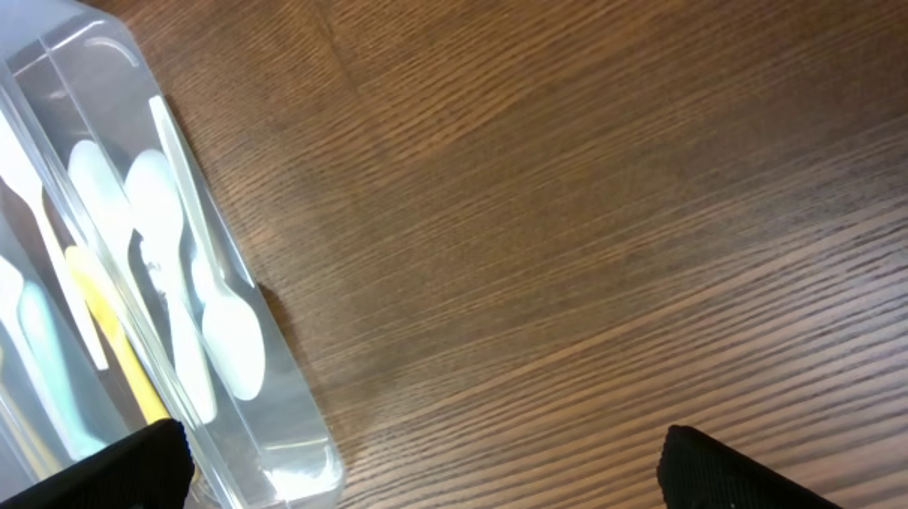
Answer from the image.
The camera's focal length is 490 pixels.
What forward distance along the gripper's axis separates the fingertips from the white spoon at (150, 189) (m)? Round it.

0.19 meters

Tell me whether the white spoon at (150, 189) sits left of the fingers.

yes

